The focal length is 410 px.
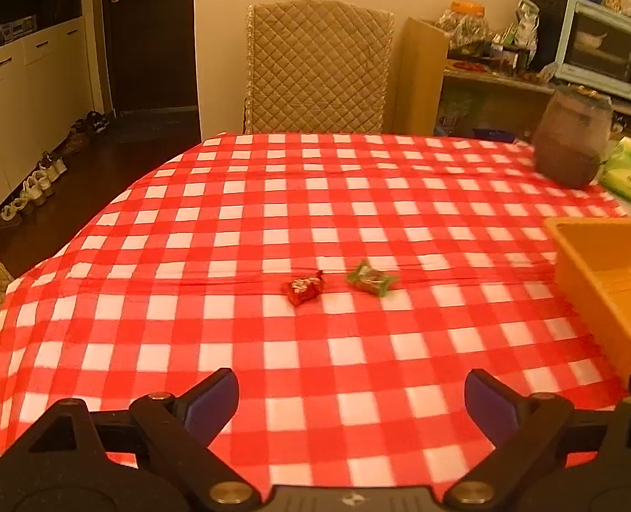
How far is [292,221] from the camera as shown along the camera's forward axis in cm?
47.8

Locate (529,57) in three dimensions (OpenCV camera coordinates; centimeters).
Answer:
(68.2, -66.2, 110.9)

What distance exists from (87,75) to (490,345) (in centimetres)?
314.9

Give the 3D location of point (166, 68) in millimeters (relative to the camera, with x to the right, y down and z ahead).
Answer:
(-1106, -1371, 2668)

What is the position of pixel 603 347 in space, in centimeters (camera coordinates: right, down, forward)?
(27.6, 8.7, 32.2)

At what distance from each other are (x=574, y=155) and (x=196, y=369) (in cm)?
61.9

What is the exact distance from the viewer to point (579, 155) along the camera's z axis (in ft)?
1.811

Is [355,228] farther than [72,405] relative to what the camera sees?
Yes

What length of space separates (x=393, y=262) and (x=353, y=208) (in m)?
0.109

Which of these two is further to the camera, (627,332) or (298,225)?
(298,225)

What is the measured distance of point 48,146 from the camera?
6.998 ft

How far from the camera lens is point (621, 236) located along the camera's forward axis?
406 millimetres

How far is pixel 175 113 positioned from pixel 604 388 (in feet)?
10.181

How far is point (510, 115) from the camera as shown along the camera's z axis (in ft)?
4.521

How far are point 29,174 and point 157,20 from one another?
138.4 centimetres

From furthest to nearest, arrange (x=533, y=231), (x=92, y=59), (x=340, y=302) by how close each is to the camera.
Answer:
(x=92, y=59) > (x=533, y=231) > (x=340, y=302)

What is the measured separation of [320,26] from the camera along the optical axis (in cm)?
106.5

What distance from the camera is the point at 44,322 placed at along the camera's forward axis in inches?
13.53

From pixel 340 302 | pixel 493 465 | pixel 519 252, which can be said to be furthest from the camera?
pixel 519 252

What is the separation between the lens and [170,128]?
8.588ft

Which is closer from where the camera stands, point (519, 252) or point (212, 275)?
point (212, 275)

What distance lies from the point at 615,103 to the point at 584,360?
1226 millimetres

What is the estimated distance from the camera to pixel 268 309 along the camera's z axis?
368mm
